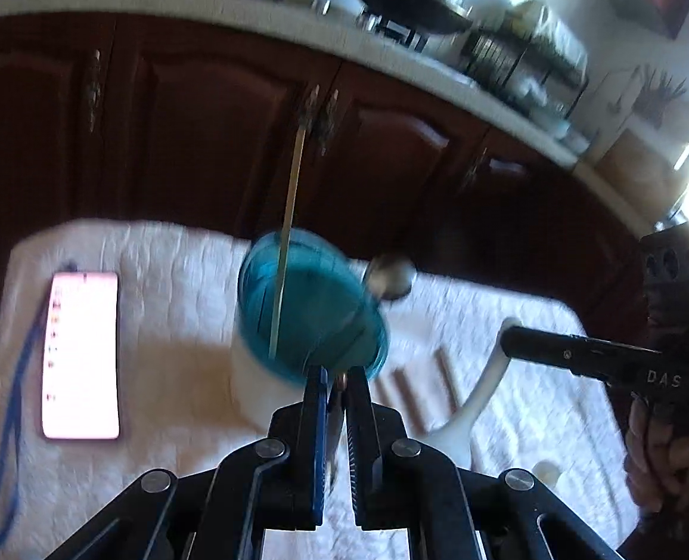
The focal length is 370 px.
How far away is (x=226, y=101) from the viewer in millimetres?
560

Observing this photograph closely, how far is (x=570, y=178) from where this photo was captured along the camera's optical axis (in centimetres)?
92.0

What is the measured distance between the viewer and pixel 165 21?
0.41 m

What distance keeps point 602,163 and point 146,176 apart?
1.60 metres

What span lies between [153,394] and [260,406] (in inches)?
3.89

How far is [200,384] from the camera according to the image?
0.982 feet

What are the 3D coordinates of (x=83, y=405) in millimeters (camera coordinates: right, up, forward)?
(-210, -100, 229)

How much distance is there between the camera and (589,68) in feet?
3.79

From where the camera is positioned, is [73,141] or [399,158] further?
[399,158]

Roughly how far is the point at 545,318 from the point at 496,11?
112.8 centimetres

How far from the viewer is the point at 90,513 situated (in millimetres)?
179

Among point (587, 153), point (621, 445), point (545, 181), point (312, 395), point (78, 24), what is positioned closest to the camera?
point (312, 395)

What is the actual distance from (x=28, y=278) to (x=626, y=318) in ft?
3.74

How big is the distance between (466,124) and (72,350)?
32.12 inches

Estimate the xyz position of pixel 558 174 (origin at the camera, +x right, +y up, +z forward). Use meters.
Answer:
(0.639, 0.317, 0.932)

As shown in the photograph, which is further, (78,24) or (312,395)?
(78,24)

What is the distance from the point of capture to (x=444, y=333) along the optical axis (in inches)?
18.38

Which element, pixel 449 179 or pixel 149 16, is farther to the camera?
pixel 449 179

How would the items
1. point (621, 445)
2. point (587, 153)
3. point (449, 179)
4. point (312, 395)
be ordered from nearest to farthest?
point (312, 395) < point (621, 445) < point (449, 179) < point (587, 153)

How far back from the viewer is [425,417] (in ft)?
1.25

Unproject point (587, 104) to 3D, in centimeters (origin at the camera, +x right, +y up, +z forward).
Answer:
(109.6, 79.5, 124.8)

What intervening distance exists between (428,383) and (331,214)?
1.661 ft

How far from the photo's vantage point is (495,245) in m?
1.09
